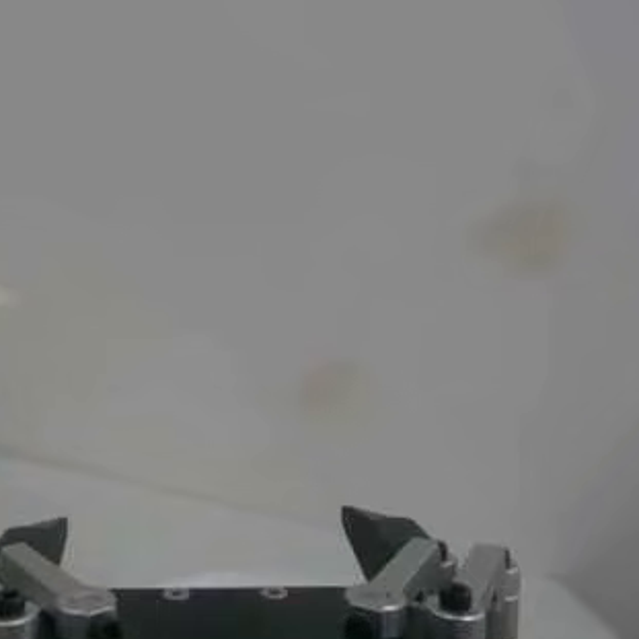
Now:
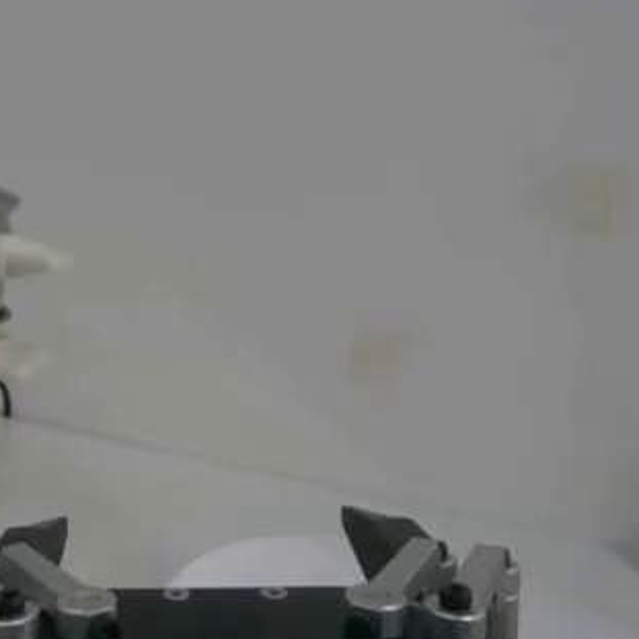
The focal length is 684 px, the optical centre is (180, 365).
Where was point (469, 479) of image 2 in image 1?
[417, 513]
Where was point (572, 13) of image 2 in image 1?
[518, 64]
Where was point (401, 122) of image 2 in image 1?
[355, 162]
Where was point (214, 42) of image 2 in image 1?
[175, 77]
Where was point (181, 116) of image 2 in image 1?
[141, 148]
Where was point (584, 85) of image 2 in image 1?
[530, 133]
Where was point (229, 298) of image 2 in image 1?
[184, 330]
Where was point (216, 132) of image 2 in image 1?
[175, 166]
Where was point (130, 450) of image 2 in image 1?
[83, 480]
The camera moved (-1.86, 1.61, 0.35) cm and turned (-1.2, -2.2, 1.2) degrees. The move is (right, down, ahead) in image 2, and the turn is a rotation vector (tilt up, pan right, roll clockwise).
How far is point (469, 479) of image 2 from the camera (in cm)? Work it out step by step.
Match in image 1: (417, 513)
Lens distortion: small
Without the rotation = (417, 513) rotated by (1.2, 2.2, -1.2) degrees = (449, 495)
Shift in x = 449 - 469 = -20 px
Pixels from centre = 449 - 180 = 269 px
Depth = (focal length · move right - pixels from centre · move ahead) / shift = (684 · (-1.86) - 269 · 0.35) / (-20) = (-1272.24 - 94.15) / (-20) = -1366.39 / (-20) = 68.3 cm
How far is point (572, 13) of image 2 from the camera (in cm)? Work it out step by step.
Match in image 1: (518, 64)
Lens distortion: small
Without the rotation = (518, 64) rotated by (1.2, 2.2, -1.2) degrees = (548, 33)
Shift in x = 548 - 572 = -24 px
Pixels from centre = 548 - 180 = 368 px
Depth = (focal length · move right - pixels from centre · move ahead) / shift = (684 · (-1.86) - 368 · 0.35) / (-24) = (-1272.24 - 128.8) / (-24) = -1401.04 / (-24) = 58.4 cm
